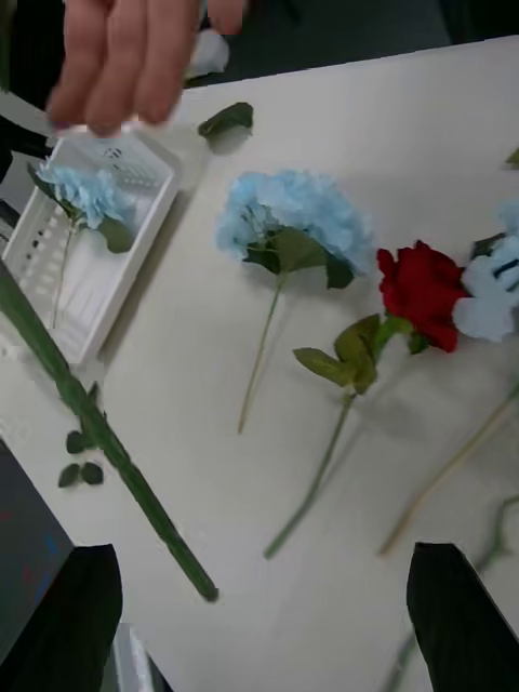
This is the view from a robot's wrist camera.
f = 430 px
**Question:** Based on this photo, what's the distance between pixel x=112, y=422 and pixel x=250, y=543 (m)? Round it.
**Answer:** I get 0.28 meters.

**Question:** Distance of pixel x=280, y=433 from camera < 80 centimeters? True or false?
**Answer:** True.

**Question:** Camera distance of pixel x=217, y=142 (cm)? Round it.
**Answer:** The depth is 65 centimeters.

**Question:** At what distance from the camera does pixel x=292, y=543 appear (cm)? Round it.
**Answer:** Close to 39 centimeters.

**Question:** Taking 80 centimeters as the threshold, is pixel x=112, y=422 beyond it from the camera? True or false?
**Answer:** False.

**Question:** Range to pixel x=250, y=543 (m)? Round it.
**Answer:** It's roughly 0.41 meters from the lens.

